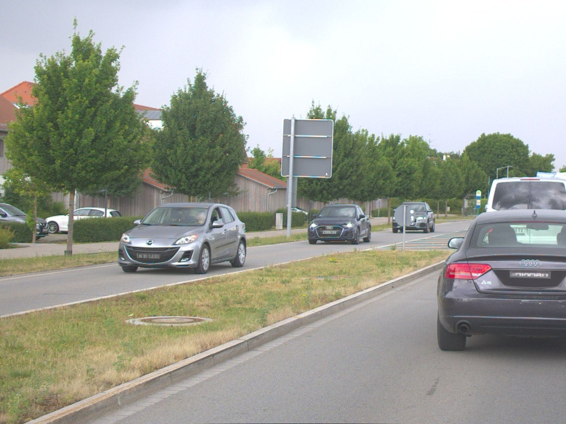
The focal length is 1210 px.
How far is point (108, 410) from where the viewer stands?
329 inches

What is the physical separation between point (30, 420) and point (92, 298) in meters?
10.8

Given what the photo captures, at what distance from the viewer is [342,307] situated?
15.7 m

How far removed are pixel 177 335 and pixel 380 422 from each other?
15.4ft

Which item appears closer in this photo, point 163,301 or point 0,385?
point 0,385

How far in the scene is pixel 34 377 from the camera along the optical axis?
944 cm

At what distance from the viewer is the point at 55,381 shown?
8.84 m

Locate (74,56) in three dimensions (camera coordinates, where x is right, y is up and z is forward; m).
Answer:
(-6.49, 4.81, 37.64)

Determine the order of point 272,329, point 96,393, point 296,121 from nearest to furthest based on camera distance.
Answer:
point 96,393
point 272,329
point 296,121

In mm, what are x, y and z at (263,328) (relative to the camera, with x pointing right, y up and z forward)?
(-207, -1241, 12951)

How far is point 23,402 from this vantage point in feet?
27.4

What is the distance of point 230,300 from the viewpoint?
16835 millimetres

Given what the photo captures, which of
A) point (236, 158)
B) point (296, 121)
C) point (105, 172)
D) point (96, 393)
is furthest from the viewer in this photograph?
point (296, 121)

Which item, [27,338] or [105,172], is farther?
[105,172]

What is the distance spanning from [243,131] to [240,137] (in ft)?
1.22

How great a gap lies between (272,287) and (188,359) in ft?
28.6

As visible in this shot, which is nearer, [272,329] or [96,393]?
[96,393]

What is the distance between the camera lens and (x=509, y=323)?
421 inches

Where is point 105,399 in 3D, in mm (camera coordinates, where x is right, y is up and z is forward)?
(-1260, -1326, 8630)

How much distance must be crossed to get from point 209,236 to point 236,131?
79.7 ft

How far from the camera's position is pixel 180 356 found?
35.1ft

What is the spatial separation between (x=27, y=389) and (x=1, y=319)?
5221 mm

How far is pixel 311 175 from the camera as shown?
2339 inches
